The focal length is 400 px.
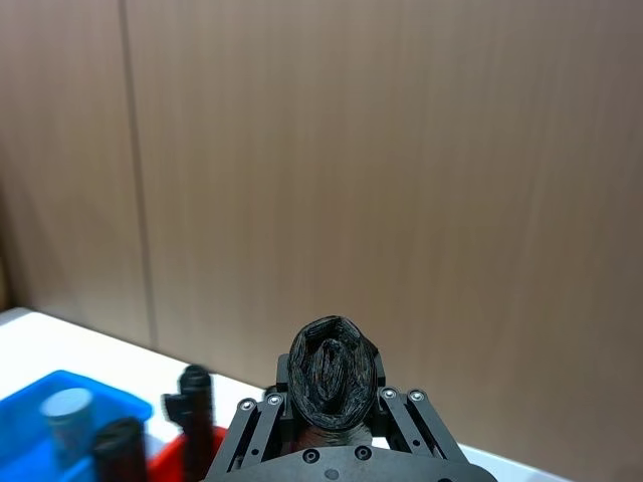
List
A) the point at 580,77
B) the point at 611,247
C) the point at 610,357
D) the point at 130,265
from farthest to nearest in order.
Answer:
the point at 130,265, the point at 610,357, the point at 611,247, the point at 580,77

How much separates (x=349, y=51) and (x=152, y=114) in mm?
306

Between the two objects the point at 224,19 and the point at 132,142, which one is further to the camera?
the point at 132,142

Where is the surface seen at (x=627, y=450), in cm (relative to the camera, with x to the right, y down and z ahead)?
(33.6, 22.9, 43.0)

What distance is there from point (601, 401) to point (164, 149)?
63.5cm

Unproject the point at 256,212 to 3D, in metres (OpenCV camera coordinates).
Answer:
(-0.086, -0.040, 0.544)

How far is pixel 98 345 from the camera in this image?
0.715 meters

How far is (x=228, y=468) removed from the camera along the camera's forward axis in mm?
115

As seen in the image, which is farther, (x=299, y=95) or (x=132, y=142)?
(x=132, y=142)

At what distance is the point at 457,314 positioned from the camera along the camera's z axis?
1.532ft

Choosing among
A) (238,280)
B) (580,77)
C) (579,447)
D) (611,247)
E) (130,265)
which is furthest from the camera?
(130,265)

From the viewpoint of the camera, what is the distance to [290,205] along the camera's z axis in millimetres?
518

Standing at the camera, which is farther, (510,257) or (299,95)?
(299,95)

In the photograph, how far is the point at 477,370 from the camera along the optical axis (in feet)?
1.564

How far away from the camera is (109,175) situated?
63.1 centimetres

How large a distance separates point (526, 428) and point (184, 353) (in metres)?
0.526

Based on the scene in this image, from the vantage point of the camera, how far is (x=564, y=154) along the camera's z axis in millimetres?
373

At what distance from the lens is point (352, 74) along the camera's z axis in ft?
1.439

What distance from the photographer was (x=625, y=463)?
435 millimetres

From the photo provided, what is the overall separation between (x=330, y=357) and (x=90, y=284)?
28.33 inches

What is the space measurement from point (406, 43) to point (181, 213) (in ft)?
1.276

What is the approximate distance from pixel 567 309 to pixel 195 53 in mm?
538

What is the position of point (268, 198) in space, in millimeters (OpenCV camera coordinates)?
(-68, -58, 529)
